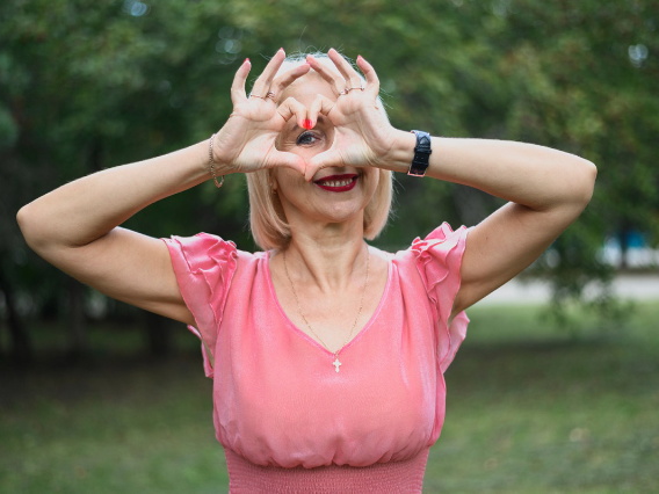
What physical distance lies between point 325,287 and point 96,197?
60 centimetres

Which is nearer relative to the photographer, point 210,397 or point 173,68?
point 173,68

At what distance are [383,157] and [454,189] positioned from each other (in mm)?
9762

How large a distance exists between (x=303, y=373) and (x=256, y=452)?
214 millimetres

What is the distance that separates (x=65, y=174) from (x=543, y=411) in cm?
604

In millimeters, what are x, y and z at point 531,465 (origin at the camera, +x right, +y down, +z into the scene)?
(1619, 1749, 7474)

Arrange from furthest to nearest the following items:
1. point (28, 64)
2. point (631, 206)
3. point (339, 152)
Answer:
point (631, 206) → point (28, 64) → point (339, 152)

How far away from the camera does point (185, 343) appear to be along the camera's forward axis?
17680mm

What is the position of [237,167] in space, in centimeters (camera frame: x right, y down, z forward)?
(-21, -18, 214)

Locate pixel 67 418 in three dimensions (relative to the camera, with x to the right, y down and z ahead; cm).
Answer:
(-300, 196, 1065)

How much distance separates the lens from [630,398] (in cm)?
1000

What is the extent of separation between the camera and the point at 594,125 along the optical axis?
31.1 ft

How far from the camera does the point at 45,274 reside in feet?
43.2

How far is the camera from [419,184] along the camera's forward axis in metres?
10.9

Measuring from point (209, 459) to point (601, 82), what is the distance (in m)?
5.63

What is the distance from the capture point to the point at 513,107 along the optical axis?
10070 millimetres

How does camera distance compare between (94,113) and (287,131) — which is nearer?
(287,131)

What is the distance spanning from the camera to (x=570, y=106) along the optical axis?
9859 mm

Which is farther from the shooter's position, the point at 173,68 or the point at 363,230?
the point at 173,68

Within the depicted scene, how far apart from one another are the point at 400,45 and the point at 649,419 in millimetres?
4371

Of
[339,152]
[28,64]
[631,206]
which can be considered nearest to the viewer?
[339,152]

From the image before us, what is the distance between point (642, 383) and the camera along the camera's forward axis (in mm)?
11009

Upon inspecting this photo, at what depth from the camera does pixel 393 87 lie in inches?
362
